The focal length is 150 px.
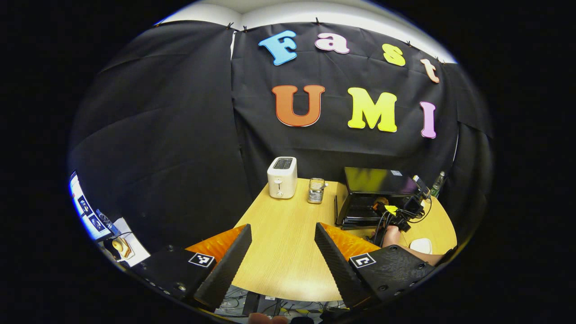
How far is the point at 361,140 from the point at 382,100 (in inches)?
13.25

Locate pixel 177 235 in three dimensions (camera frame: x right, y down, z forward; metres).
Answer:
(-0.575, 0.417, 0.495)

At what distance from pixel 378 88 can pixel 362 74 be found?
0.143m

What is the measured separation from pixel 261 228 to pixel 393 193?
0.483m

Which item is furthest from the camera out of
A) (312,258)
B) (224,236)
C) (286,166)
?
(286,166)

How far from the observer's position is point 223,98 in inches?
25.43

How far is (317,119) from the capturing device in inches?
30.97

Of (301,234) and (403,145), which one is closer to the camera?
(301,234)

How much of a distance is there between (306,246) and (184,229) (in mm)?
631

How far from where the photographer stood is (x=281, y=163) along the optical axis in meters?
0.689

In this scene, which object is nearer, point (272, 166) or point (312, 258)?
point (312, 258)

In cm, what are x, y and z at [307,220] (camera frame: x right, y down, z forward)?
(7.8, 24.8, 52.0)

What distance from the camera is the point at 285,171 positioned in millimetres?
605

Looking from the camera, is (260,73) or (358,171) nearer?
(358,171)

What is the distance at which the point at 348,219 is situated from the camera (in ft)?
1.502

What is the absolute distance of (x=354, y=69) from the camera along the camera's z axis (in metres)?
0.612

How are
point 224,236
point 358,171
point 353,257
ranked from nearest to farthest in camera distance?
point 353,257
point 224,236
point 358,171

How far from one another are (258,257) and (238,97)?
0.880 m

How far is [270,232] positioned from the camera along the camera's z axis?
46.1 cm

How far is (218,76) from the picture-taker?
22.12 inches

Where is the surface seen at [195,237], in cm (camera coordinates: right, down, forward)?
(-53.2, 48.3, 61.0)

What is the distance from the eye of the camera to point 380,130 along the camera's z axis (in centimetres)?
73.0

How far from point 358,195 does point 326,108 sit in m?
0.594
